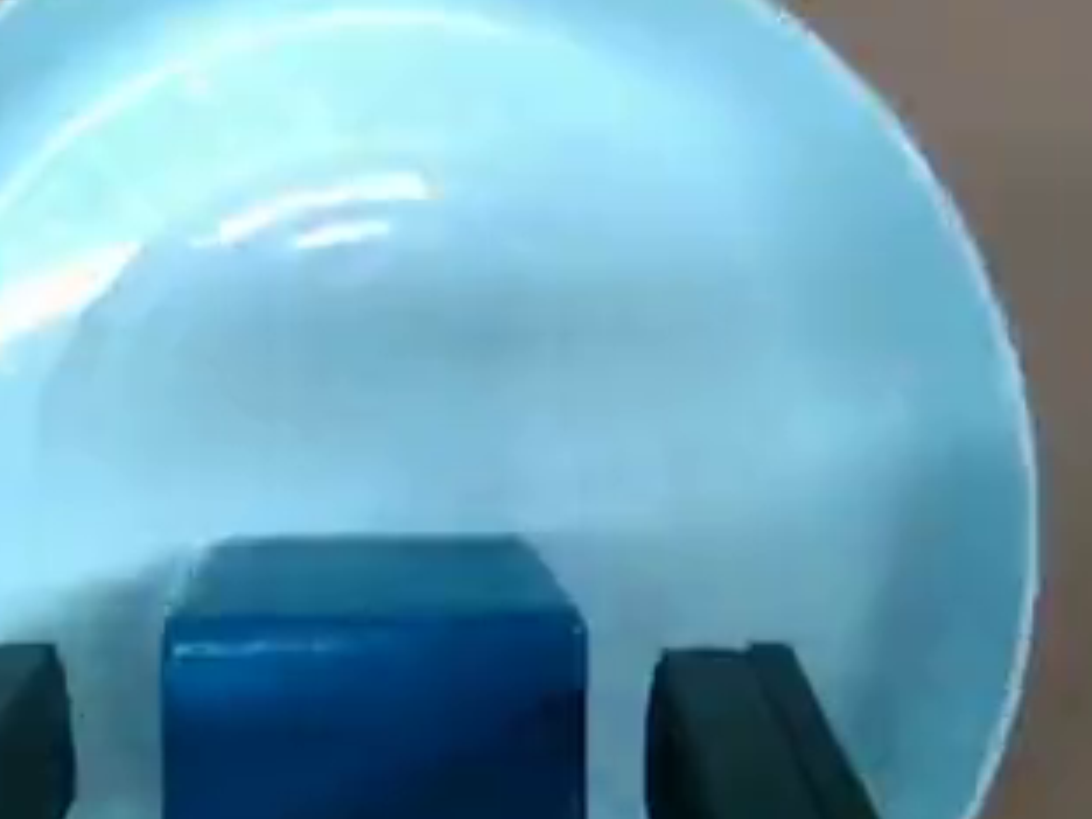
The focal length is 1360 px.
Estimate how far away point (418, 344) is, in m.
0.20
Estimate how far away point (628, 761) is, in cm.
20.4
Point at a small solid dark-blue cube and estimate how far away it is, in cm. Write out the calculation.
Position in the image: (379, 785)
Edge pixels: (162, 785), (582, 785)
Apparent size = 582 - 162 = 420 px
True size: about 4.8 cm
Distance = focal length * true size / apparent size = 1360 * 4.8 / 420 = 15.5 cm
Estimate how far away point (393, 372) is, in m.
0.20
